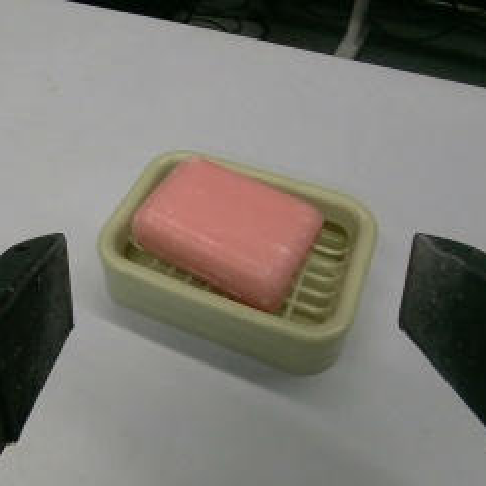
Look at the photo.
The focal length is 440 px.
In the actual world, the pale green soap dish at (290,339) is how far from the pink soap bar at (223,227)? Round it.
~0.06 m
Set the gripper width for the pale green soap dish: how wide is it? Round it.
~0.12 m
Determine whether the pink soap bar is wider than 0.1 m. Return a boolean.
false
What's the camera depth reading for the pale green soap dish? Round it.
~0.18 m
